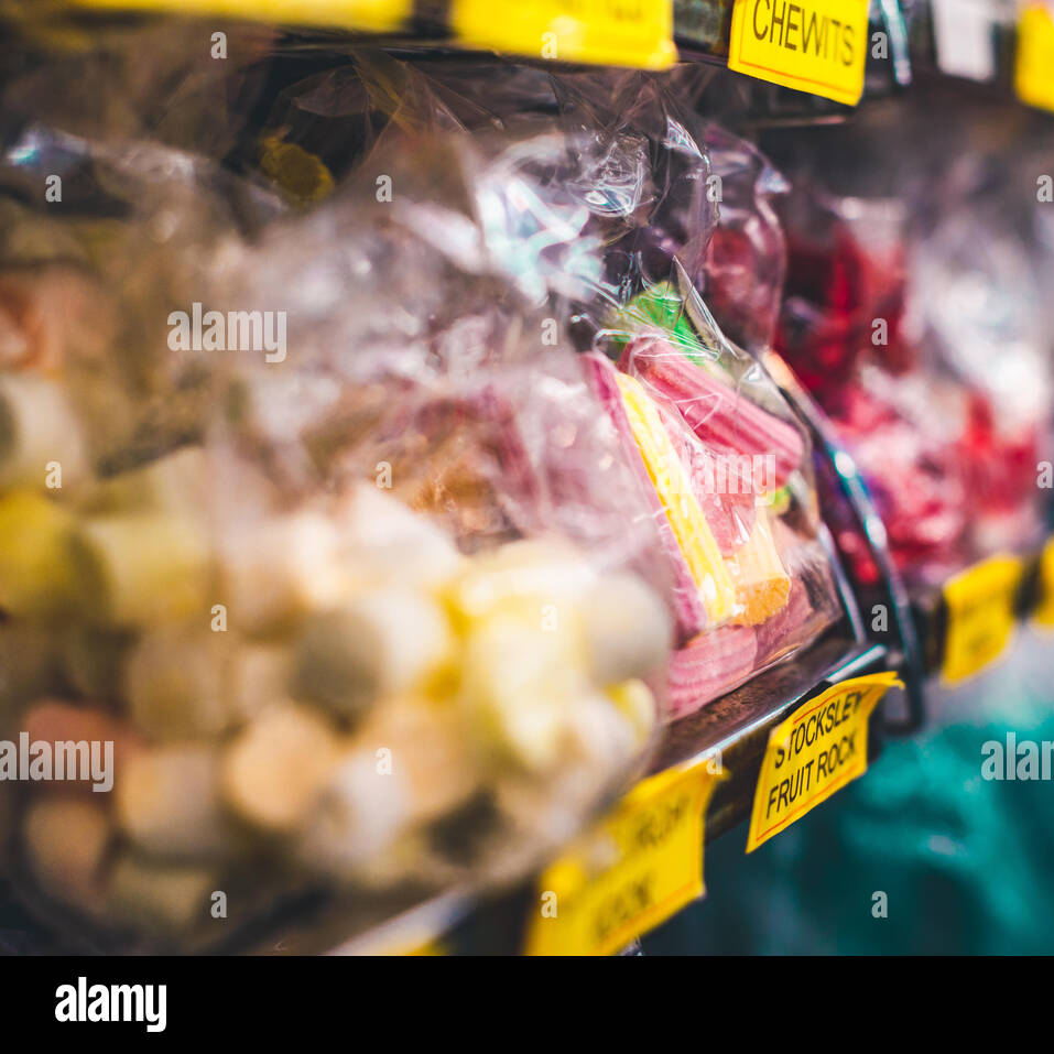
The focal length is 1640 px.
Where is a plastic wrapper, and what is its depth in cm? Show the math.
Location: (648, 328)
Edges: (510, 76), (814, 638)
Size in the image = sqrt((814 - 510)^2 + (638 - 76)^2) = 639 px
Physical size ≈ 19.3 cm
Distance = focal length * physical size / size in the image = 1640 * 19.3 / 639 = 49.5 cm
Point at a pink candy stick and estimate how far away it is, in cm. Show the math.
Location: (669, 543)
Edges: (591, 351), (697, 632)
Size in the image = sqrt((697 - 591)^2 + (632 - 351)^2) = 300 px
Physical size ≈ 8.1 cm
Distance = focal length * physical size / size in the image = 1640 * 8.1 / 300 = 44.3 cm
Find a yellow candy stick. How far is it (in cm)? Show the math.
Location: (681, 503)
Edges: (623, 375), (729, 618)
Size in the image = sqrt((729 - 623)^2 + (618 - 375)^2) = 265 px
Physical size ≈ 7.4 cm
Distance = focal length * physical size / size in the image = 1640 * 7.4 / 265 = 45.8 cm
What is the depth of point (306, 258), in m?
0.412
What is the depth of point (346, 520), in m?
0.381
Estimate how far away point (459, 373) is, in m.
0.431
